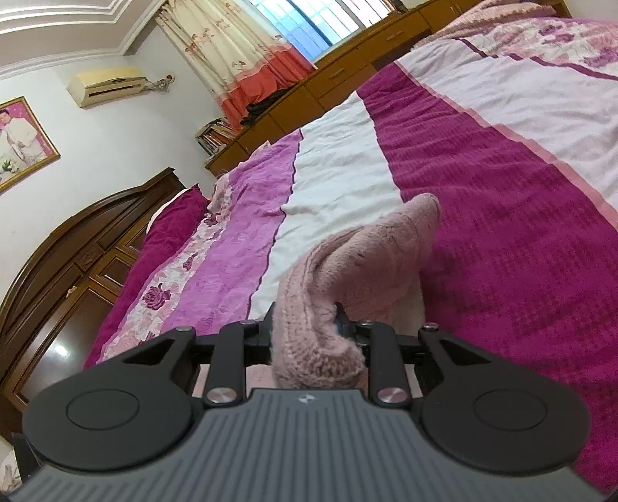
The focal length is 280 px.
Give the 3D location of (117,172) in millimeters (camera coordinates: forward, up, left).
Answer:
(1698, 497, 1364)

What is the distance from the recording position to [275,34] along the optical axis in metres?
2.15

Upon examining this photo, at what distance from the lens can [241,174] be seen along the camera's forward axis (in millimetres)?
1284

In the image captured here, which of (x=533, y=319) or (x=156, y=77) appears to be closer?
(x=533, y=319)

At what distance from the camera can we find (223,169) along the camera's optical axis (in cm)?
258.1

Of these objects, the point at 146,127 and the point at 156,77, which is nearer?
the point at 146,127

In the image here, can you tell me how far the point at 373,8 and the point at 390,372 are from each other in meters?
3.18

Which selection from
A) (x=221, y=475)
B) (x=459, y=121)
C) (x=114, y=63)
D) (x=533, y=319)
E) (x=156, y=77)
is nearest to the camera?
(x=221, y=475)

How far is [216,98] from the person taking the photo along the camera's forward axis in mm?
2463

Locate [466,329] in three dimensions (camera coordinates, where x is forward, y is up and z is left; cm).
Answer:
(18.9, -6.7, -12.2)

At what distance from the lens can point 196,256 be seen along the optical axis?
107.5 centimetres

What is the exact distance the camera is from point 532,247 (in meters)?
0.18

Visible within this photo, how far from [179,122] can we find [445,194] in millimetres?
2932

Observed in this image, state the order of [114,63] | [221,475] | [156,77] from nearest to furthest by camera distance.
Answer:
[221,475]
[114,63]
[156,77]

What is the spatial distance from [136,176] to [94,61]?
1.54 metres

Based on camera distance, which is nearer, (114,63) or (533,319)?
(533,319)

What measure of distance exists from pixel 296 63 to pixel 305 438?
2.74 metres

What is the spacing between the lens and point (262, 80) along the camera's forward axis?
7.460 feet

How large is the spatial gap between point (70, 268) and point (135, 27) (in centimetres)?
265.2

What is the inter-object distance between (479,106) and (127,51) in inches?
138.61

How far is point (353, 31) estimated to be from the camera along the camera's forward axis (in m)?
2.28

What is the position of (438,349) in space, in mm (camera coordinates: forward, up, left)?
(74, -32, -39)

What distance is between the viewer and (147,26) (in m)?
2.12
